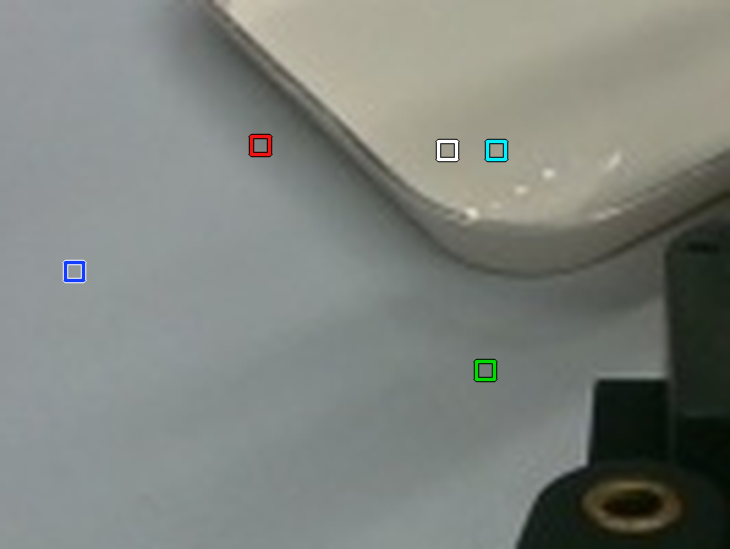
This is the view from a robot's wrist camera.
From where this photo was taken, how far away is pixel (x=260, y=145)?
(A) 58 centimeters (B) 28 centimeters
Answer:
B
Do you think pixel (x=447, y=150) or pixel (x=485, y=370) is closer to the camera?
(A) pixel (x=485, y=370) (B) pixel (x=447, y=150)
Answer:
A
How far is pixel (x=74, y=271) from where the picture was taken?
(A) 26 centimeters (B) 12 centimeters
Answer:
A
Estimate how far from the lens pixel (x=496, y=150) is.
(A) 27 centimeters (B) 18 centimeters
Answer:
A
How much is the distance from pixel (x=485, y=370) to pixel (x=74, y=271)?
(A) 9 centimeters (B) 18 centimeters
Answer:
A
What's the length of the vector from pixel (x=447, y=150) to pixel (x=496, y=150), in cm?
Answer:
1 centimeter
